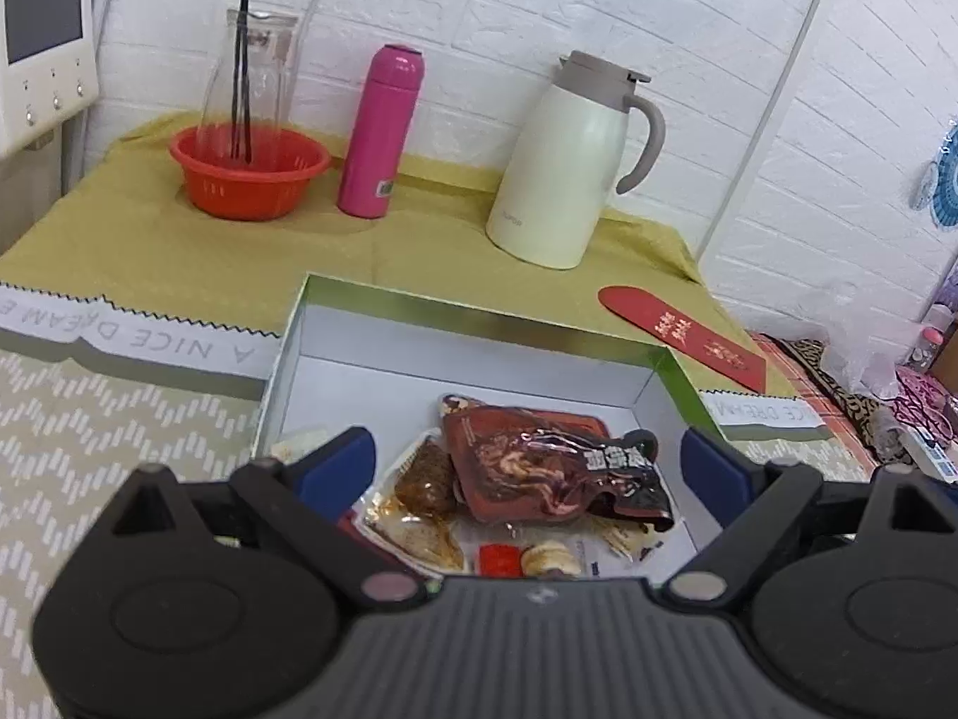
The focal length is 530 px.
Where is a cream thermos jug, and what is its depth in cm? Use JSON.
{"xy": [567, 155], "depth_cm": 59.1}
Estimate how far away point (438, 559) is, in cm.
24.0
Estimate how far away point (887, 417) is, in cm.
78.1
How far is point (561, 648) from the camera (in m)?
0.049
